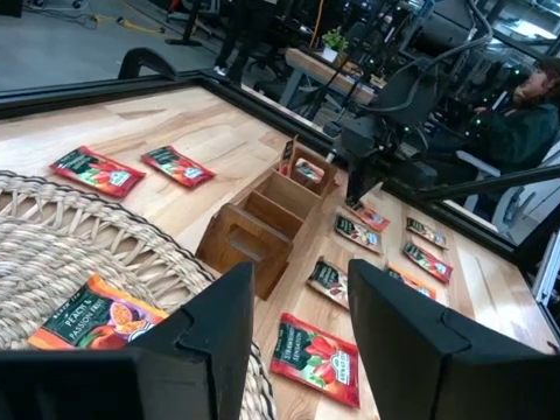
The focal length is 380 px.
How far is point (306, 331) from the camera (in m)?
0.326
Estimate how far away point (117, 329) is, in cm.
24.3
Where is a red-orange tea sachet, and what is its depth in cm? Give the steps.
Pixel: (84, 167)
Endpoints: (63, 156), (132, 186)
Size in the image = sqrt((132 - 63)^2 + (186 - 156)^2) = 75 px
Actual size ≈ 7.3 cm
Distance = focal length * actual size / size in the image = 380 * 7.3 / 75 = 37.0 cm
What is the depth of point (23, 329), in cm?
21.9
